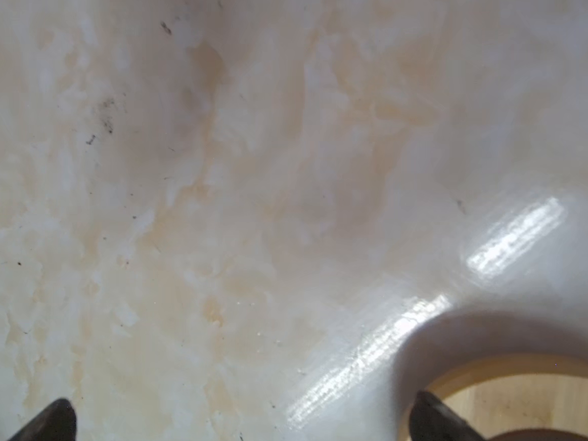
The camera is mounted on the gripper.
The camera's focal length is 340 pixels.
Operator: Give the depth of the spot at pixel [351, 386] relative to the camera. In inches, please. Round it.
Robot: Looks like 7 in.
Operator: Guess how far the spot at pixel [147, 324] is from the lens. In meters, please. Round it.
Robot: Its depth is about 0.18 m.
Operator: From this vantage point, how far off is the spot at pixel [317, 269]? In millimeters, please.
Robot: Roughly 159 mm.
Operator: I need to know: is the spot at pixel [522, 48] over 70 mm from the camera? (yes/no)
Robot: yes
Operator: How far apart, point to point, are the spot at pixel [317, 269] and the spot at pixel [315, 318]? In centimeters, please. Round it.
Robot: approx 2 cm
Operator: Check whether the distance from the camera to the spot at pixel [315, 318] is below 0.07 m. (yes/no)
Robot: no
